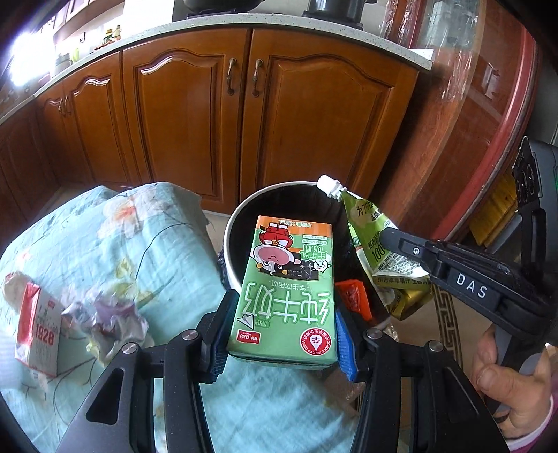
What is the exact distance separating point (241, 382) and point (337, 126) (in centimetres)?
63.3

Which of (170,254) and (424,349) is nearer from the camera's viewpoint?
(424,349)

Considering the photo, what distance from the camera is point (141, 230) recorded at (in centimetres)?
22.9

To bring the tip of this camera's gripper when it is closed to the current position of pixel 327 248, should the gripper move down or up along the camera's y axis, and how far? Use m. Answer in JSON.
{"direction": "up", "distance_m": 0.028}

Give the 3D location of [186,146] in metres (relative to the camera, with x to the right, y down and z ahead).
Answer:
(-0.326, -0.315, 0.676)

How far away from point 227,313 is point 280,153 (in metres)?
0.636

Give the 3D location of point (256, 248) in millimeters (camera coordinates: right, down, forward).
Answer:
(-12, 7, 119)

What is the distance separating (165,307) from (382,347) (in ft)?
0.598

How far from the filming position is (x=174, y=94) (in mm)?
522

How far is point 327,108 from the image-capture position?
1.714ft

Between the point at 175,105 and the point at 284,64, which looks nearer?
the point at 284,64

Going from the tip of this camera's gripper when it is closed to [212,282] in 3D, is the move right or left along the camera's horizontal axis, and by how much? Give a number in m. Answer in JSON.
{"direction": "left", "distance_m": 0.063}

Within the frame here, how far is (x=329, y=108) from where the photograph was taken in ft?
1.712

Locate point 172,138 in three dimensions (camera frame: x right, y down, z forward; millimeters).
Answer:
(-376, -345, 650)

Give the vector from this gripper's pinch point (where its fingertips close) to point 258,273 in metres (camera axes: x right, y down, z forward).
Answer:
(-0.010, -0.016, -0.021)

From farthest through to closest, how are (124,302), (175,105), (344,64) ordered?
1. (175,105)
2. (344,64)
3. (124,302)

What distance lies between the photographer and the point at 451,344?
2.207 ft

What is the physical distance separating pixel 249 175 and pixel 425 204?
59.5cm

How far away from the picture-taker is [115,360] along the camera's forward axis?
53 millimetres

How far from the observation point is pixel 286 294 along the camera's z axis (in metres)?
0.103

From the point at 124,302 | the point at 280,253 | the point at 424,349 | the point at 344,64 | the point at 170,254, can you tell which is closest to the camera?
the point at 424,349

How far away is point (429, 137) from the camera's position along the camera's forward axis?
1.610ft

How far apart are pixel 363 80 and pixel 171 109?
592 mm

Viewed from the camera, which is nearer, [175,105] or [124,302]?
[124,302]

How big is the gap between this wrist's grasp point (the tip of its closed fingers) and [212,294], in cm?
8.7

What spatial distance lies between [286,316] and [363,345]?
0.037 m

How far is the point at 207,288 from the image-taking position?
0.193 metres
